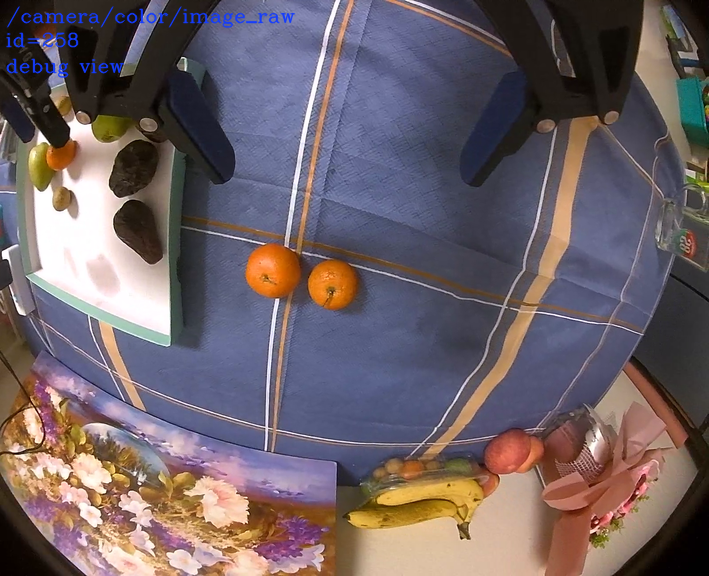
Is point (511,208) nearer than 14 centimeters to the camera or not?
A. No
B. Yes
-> A.
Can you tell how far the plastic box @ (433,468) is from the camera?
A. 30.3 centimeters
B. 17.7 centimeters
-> A.
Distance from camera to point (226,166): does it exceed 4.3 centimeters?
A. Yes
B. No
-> A.
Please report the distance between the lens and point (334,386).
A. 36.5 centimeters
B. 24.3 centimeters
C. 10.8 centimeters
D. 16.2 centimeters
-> B.
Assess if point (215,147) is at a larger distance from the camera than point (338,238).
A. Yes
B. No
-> B.
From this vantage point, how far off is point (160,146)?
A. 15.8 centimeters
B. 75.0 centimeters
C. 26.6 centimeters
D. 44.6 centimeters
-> A.
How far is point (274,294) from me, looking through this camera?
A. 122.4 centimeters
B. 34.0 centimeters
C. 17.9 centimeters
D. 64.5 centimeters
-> C.
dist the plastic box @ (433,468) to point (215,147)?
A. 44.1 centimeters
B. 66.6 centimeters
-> A.
